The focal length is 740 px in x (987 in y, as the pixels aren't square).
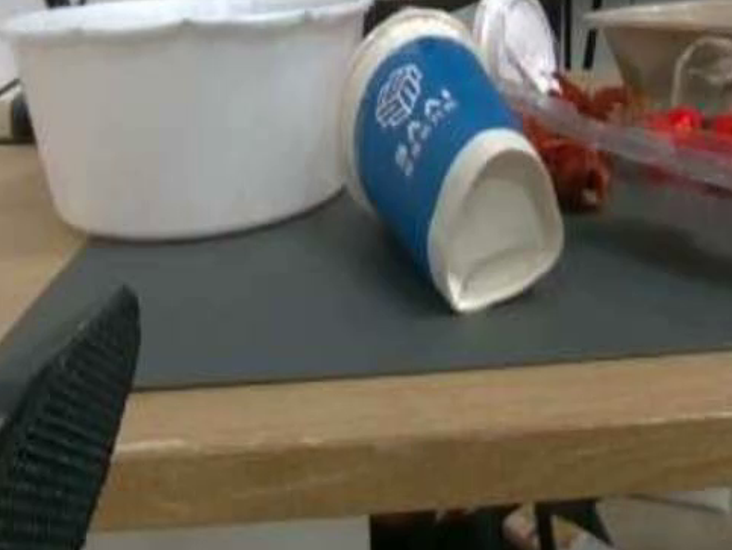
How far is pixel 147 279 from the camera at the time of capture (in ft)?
1.141

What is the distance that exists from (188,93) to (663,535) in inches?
50.96

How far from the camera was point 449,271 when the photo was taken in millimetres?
293

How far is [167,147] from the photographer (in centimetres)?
36.7

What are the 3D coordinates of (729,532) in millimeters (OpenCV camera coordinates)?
(687, 365, 1396)

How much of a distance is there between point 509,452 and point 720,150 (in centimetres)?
14.4

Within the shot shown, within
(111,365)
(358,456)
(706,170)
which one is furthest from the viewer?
(706,170)

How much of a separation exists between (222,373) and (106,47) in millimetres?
153

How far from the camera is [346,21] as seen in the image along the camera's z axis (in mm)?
395

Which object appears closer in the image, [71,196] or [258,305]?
[258,305]

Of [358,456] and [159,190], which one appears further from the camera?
[159,190]

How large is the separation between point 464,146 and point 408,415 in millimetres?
90

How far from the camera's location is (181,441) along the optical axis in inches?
9.22

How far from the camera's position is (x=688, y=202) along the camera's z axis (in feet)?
1.324

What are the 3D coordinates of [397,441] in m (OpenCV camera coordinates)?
(0.010, 0.039, 0.232)

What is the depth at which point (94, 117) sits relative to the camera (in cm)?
36.5

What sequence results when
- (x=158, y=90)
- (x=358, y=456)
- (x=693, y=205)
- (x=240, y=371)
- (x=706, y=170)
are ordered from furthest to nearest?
(x=693, y=205), (x=158, y=90), (x=706, y=170), (x=240, y=371), (x=358, y=456)

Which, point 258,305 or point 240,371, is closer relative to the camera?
point 240,371

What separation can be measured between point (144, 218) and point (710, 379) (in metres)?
0.271

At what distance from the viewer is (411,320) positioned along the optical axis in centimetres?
29.9

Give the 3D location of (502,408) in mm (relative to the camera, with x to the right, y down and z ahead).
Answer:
(45, 33, 243)

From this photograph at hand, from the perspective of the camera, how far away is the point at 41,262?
14.93 inches

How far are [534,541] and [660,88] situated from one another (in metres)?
0.805
